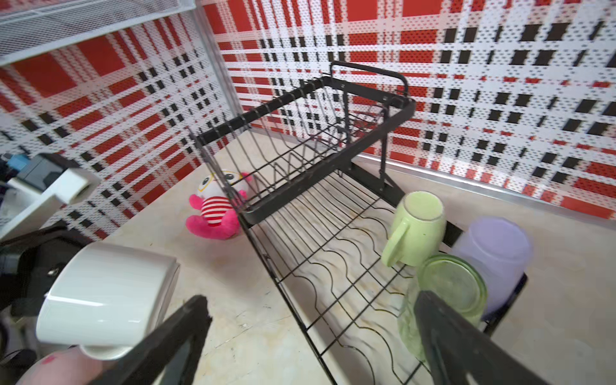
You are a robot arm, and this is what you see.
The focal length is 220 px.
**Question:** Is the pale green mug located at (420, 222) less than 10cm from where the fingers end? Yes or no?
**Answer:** No.

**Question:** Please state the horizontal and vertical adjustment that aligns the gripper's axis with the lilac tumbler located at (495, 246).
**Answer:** 20.9cm to the right, 7.6cm down.

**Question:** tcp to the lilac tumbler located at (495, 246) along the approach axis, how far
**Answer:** 13.2cm.

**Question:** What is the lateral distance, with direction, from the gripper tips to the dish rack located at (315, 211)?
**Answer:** 0.9cm to the right.

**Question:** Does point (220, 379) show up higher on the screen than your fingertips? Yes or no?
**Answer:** No.

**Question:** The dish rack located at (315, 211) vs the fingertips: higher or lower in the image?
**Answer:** Higher.

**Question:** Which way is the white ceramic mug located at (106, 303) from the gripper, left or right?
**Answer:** Left.

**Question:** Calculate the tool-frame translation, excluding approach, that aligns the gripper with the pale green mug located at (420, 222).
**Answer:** 15.9cm to the right, 9.3cm down.

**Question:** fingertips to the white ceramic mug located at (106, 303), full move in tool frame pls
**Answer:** 14.4cm to the left, 4.6cm down, 3.7cm forward.

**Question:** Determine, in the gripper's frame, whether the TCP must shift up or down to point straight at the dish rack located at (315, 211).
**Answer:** Down.

